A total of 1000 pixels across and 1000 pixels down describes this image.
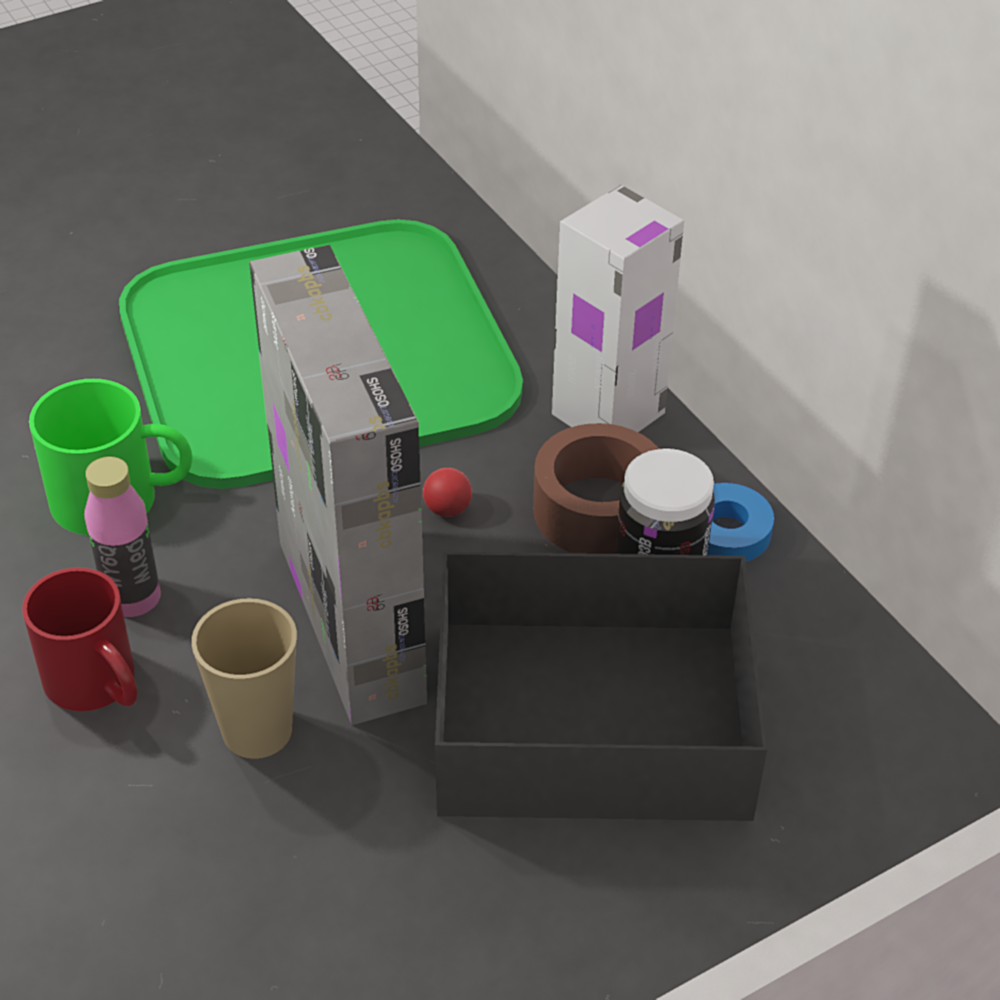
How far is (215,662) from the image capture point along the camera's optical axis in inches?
50.18

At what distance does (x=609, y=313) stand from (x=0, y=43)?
902 millimetres

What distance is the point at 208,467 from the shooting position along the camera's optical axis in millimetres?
1498

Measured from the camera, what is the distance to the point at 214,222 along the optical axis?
1.739 m

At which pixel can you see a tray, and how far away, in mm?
(218, 350), 1602 mm

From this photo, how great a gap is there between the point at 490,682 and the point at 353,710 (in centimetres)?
10.7

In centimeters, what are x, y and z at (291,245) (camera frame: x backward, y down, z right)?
(-170.1, -24.1, -19.7)

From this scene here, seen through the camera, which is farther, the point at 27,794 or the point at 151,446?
the point at 151,446

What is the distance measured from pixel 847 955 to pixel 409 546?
44.0 cm

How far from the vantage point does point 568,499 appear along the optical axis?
1412mm

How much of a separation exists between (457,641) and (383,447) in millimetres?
279

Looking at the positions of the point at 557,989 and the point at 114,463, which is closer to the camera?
the point at 557,989

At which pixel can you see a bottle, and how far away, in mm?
(121, 535), 1322 mm

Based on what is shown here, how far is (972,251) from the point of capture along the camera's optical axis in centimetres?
150.8

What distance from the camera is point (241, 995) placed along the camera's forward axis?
116.1 cm

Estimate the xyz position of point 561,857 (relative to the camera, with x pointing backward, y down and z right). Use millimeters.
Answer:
(-1237, 246, 42)

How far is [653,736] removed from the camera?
4.287 ft

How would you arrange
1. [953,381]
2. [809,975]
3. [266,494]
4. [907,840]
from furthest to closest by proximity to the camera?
[953,381]
[266,494]
[907,840]
[809,975]

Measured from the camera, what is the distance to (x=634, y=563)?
132.8cm
